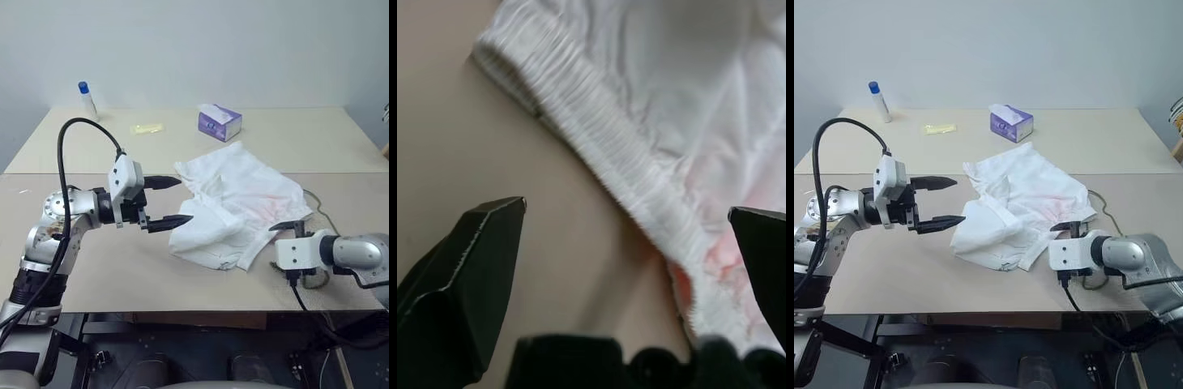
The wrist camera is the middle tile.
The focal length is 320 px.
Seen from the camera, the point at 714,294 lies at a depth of 15 centimeters.
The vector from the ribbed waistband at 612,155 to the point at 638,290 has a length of 7 centimeters.
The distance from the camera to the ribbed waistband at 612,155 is 12 centimeters.
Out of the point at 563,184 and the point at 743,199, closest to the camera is the point at 563,184.
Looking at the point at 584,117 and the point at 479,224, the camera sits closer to the point at 479,224.
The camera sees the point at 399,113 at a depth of 10 centimeters.
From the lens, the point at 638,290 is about 15 centimeters away.
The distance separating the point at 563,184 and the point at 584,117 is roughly 3 centimeters.
